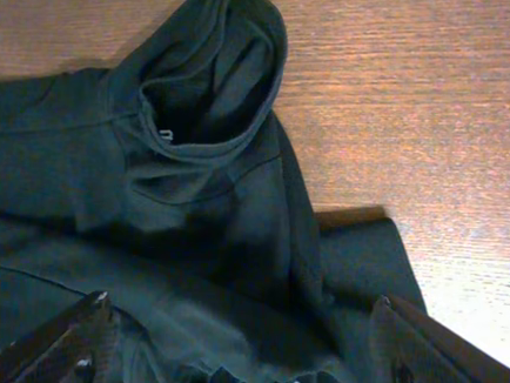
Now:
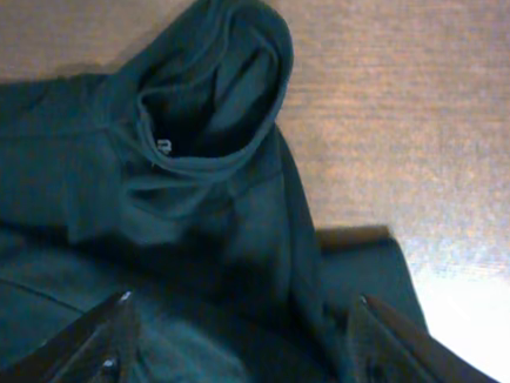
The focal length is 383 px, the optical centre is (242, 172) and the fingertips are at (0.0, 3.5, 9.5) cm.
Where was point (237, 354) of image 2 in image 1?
[241, 330]
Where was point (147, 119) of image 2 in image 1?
[149, 110]
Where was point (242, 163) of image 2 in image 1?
[241, 149]
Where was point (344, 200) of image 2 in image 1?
[341, 182]
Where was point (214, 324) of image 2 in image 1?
[218, 303]
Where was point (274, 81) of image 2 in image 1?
[270, 69]
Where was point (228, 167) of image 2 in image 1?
[228, 153]
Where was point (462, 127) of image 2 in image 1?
[452, 108]
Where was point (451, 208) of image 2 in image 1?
[445, 187]
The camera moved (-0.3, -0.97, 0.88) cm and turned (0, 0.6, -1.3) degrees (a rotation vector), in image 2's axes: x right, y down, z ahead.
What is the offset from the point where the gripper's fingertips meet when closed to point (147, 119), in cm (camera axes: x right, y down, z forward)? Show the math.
In image 1: (149, 110)
Lens distortion: small, but the parallax is too slight for a reliable depth
Estimated depth ≈ 24.2 cm
Right of the camera = (x - centre x) * depth / focal length = (147 - 242) * 24.2 / 383 = -6.0 cm
Down from the camera = (y - centre y) * depth / focal length = (119 - 172) * 24.2 / 383 = -3.3 cm
From the fingertips = (right, down, depth) - fingertips = (-6.0, -3.3, 24.2) - (0.0, 3.5, 9.5) = (-6.0, -6.8, 14.7) cm
Between the fingers? no
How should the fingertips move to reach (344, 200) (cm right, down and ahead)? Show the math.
In image 1: (341, 182)
Lens distortion: small
Corrected for the turn = (341, 182) rotated by (0, -0.6, 1.3) degrees = (336, 184)
Shift in y = 184 - 200 = -16 px
Pixels from centre = 184 - 172 = 12 px
Depth = (focal length * move down - pixels from centre * move ahead) / shift = (383 * (-0.97) - 12 * 0.88) / (-16) = (-371.51 - 10.56) / (-16) = -382.07 / (-16) = 23.9 cm
Right of the camera = (x - centre x) * depth / focal length = (344 - 242) * 23.9 / 383 = 6.4 cm
Down from the camera = (y - centre y) * depth / focal length = (200 - 172) * 23.9 / 383 = 1.7 cm
From the fingertips = (right, down, depth) - fingertips = (6.4, 1.7, 23.9) - (0.0, 3.5, 9.5) = (6.4, -1.8, 14.4) cm
Between the fingers? no
